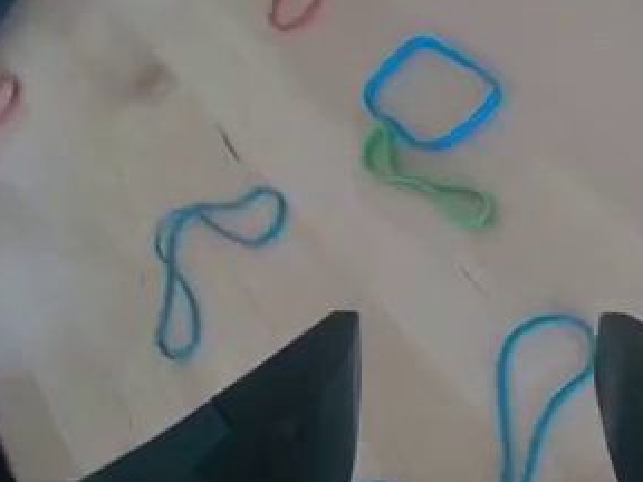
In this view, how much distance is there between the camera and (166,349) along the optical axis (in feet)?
1.27

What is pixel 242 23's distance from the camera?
412 millimetres

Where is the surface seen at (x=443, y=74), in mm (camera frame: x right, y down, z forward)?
(55, -75, 321)

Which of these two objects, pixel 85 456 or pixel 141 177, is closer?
pixel 85 456

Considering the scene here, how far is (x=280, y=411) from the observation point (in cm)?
7.4

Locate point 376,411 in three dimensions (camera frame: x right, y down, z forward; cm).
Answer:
(2.4, 7.1, 30.2)

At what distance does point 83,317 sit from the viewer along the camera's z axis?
435 millimetres

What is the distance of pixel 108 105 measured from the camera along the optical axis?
47.0 cm

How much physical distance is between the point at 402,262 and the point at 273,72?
0.14 m

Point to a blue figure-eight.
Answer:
(168, 242)

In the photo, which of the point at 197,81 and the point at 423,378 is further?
the point at 197,81

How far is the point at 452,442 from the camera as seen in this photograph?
279mm

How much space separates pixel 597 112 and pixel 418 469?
0.16 meters

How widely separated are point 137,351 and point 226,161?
0.11 m

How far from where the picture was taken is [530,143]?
11.31 inches

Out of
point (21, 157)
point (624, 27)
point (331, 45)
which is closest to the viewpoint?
point (624, 27)

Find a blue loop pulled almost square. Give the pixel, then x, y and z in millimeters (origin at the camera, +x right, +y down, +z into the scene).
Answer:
[432,92], at (50, -67, 323)

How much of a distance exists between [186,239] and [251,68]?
9.9 centimetres

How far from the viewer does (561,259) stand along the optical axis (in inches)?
10.55

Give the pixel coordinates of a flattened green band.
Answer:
(427, 179)
